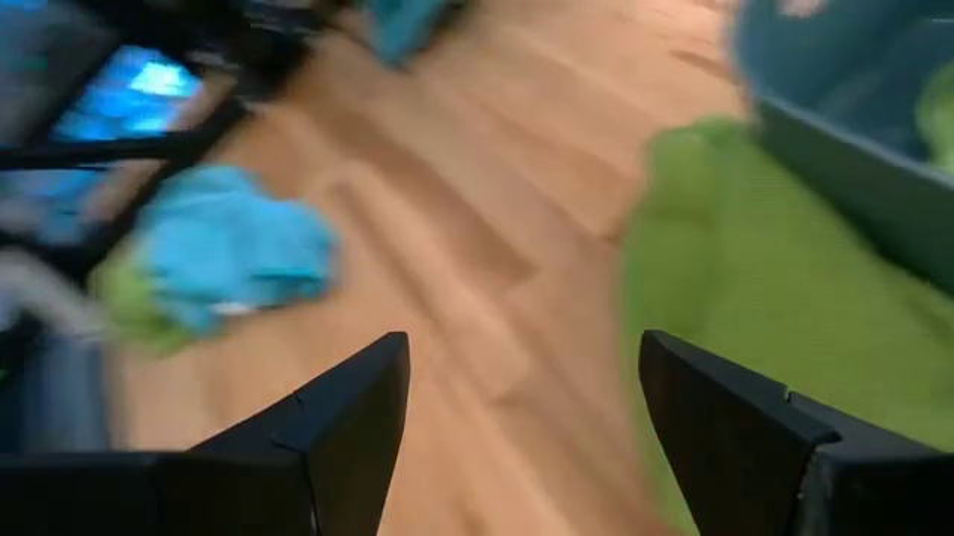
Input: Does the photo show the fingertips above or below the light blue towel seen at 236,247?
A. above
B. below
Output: B
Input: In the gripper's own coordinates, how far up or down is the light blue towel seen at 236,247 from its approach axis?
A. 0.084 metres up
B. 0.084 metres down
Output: B
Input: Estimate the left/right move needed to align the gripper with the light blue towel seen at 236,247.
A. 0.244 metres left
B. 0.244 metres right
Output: A
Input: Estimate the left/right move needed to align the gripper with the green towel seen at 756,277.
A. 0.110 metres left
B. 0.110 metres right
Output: B
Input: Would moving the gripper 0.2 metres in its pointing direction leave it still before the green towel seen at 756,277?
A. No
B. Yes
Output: A
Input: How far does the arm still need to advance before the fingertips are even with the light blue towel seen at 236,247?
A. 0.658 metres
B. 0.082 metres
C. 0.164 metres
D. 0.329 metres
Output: D
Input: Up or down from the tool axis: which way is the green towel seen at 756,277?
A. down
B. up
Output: A
